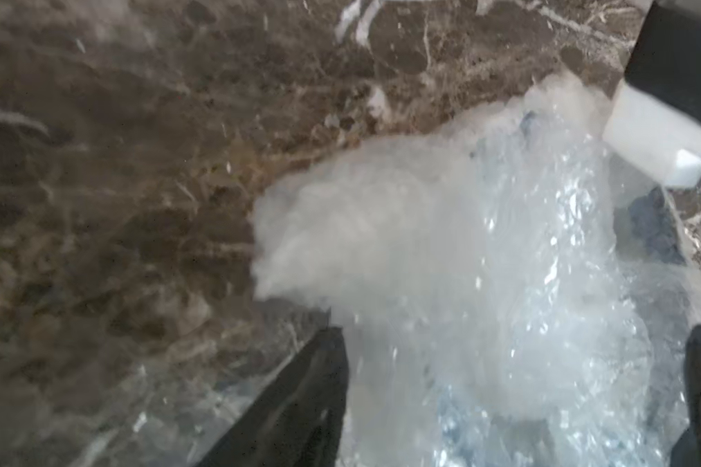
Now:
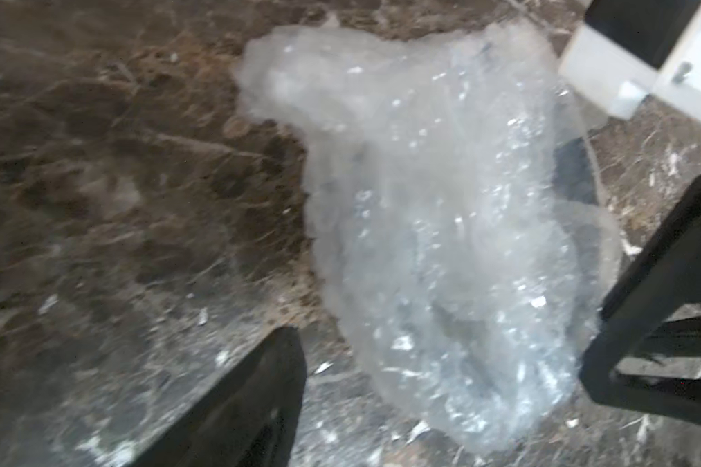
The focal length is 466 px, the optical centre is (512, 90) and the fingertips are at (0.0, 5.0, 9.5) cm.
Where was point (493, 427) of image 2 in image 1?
out of view
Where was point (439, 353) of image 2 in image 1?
out of view
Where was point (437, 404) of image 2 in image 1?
out of view
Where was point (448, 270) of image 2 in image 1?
[496, 381]
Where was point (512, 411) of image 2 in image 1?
out of view
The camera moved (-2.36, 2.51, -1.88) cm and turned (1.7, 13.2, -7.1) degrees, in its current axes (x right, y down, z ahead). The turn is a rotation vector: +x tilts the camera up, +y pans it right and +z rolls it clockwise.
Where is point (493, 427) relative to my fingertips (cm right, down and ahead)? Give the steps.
Same point in image 1: out of view, so can't triangulate
Depth by eye ≈ 14.1 cm
Right of the camera ≈ -0.6 cm
Down from the camera ≈ 9.6 cm
From the fingertips = (right, down, depth) - fingertips = (-0.6, 9.6, 14.1) - (0.0, 5.0, 9.5) = (-0.6, 4.6, 4.6) cm
Would closing now pinch that exact spot? no
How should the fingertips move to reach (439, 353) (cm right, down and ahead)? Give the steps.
Same point in image 1: out of view, so can't triangulate
Depth by eye ≈ 13.9 cm
Right of the camera ≈ -2.2 cm
Down from the camera ≈ 7.3 cm
From the fingertips = (right, down, depth) - fingertips = (-2.2, 7.3, 13.9) - (0.0, 5.0, 9.5) = (-2.2, 2.3, 4.4) cm
Would closing now pinch that exact spot? no
